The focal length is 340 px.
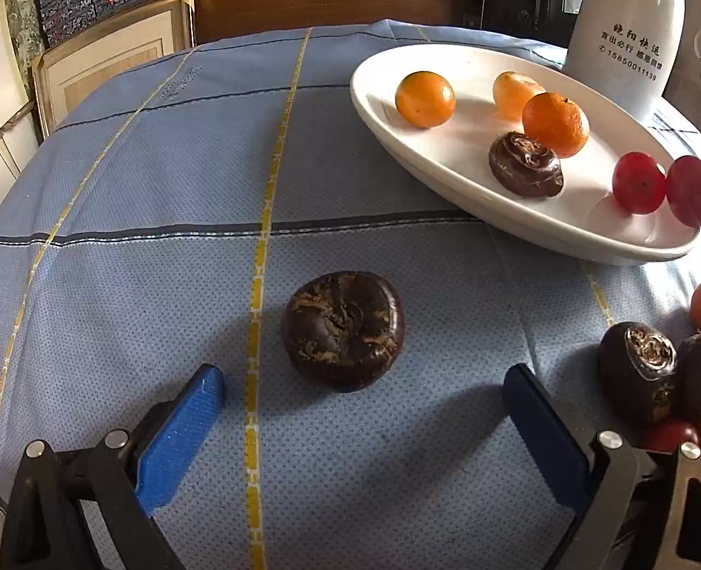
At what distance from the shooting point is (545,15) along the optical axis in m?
0.664

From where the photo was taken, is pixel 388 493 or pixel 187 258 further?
pixel 187 258

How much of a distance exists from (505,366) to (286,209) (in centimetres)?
12.1

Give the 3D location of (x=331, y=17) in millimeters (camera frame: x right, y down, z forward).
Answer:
(-64, -771, 748)

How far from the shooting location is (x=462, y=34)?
0.367m

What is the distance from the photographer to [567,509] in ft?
0.266

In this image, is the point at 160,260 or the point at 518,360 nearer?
the point at 518,360

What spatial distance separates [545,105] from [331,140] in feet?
0.446

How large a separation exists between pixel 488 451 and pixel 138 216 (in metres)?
0.202

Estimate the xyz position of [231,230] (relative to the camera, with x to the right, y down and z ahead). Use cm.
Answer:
(-5.7, -2.6, 15.3)

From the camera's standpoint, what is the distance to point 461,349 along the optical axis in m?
0.119

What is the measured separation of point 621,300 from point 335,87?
25.4 centimetres

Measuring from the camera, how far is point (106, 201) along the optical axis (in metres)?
0.170

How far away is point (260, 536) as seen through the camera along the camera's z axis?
0.083m

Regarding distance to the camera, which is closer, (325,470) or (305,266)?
(325,470)

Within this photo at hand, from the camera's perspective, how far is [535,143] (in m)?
0.148

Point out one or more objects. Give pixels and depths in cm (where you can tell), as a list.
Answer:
- white jug [628,19]
- single dark brown water chestnut [343,329]
- oval white plate [412,150]: 12.6 cm

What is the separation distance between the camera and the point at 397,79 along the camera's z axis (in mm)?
213
